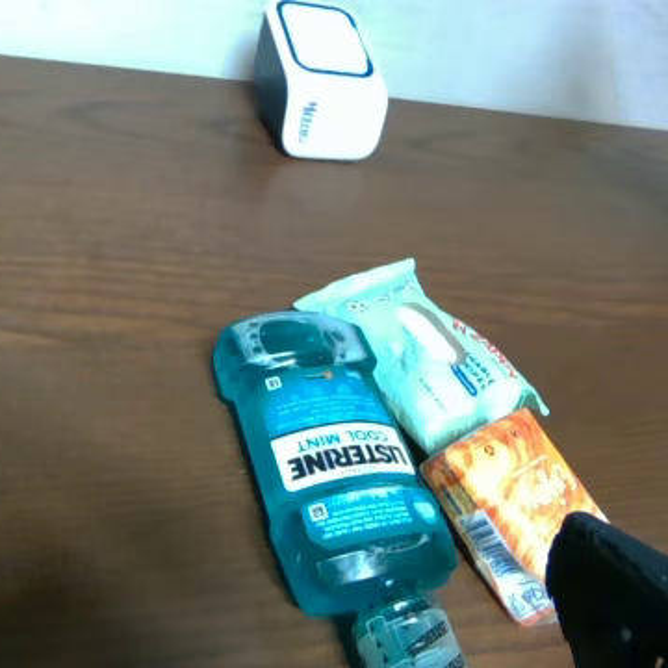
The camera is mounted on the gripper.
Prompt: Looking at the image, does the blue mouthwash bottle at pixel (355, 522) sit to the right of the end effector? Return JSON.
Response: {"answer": true}

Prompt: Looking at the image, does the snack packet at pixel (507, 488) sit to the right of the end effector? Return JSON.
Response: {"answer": true}

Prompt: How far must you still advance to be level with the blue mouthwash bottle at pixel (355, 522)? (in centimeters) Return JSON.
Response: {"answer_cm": 9.2}

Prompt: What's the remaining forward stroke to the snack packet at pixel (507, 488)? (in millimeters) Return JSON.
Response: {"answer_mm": 116}

